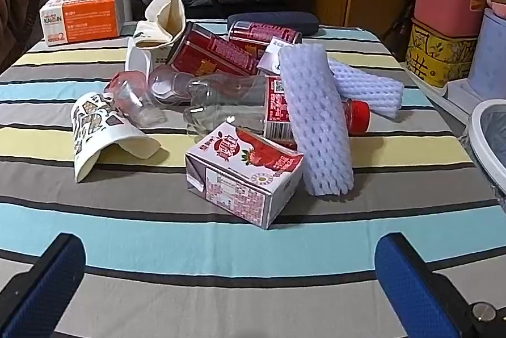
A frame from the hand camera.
- Relative to the orange box at (75,16), is the striped bed cover at (201,321) farther from or closer to the camera?
- Closer
- Horizontal direction for moving the strawberry milk carton at (239,170) to the orange box at (75,16)? (left/right)
- Left
- The direction from the strawberry milk carton at (239,170) to the orange box at (75,16) in the image: down or up?
- Up
- To get the orange box at (75,16) over to the striped bed cover at (201,321), would it have to go right or left in the image?
- Right
- With an aperture of 200 millimeters, is the gripper wide enough for the strawberry milk carton at (239,170)? Write 1 for yes and 0 for no.
- 1
- Which way does the orange box at (75,16) need to move relative to the camera to reach the strawberry milk carton at (239,170), farther or closer?
- Closer
- Judging by the image, which way, down or up, should the striped bed cover at (201,321) go to reach the orange box at (75,16)?
- Up
